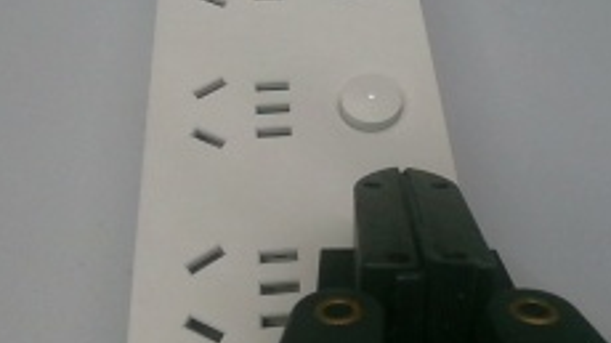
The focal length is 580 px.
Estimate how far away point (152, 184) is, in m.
0.119
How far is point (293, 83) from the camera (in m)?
0.133
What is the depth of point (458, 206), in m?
0.084
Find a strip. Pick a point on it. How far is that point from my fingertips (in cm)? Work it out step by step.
Where the fingertips would meet: at (384, 214), depth ≈ 11.2 cm
Strip: at (296, 33), depth ≈ 14.1 cm
Ahead = object depth - fingertip depth = 14.1 - 11.2 = 2.9 cm
Right of the fingertips ≈ -1.9 cm
Down from the fingertips ≈ -4.2 cm
Distance = sqrt(ahead^2 + right^2 + down^2) = sqrt(2.9^2 + (-1.9)^2 + (-4.2)^2) = 5.4 cm
